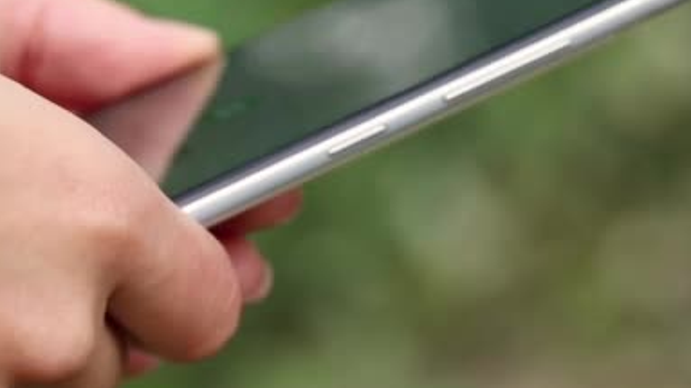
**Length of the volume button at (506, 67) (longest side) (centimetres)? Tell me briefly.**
That's around 2.2 cm.

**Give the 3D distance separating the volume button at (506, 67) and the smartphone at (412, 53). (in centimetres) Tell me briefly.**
~2.5 cm

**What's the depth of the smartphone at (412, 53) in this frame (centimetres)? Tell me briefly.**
Its depth is about 34.6 cm.

